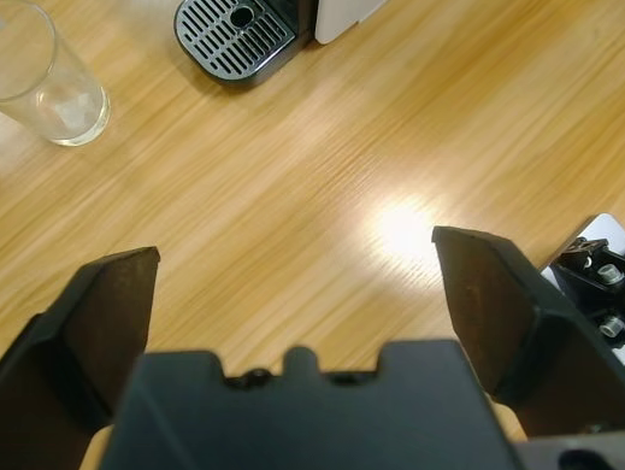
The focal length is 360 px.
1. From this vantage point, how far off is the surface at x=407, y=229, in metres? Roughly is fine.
I'd estimate 0.32 m.
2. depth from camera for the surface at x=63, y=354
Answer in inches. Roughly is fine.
Looks like 3 in.
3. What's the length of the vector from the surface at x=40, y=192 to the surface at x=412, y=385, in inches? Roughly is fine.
It comes to 14 in.
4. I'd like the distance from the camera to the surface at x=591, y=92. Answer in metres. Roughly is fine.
The camera is 0.35 m from the surface at x=591, y=92.
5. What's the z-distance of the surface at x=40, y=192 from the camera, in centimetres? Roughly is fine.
Somewhere near 29 cm.
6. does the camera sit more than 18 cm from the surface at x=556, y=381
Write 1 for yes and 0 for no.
0
